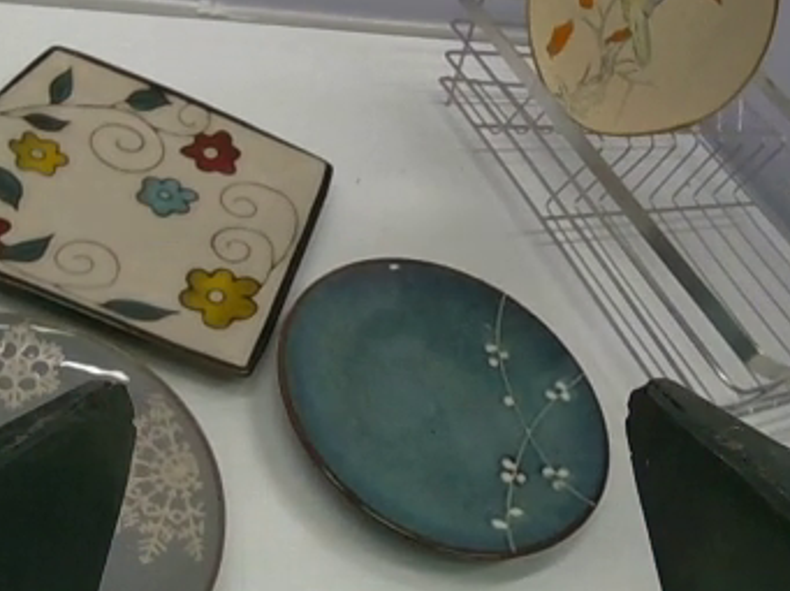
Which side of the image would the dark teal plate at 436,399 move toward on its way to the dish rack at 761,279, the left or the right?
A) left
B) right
B
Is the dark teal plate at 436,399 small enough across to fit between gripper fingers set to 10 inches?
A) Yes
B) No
A
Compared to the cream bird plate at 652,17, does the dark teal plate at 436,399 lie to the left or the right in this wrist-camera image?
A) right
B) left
B
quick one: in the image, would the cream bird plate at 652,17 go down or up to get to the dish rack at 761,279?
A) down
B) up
A
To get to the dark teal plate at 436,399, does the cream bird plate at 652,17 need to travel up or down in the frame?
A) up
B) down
B
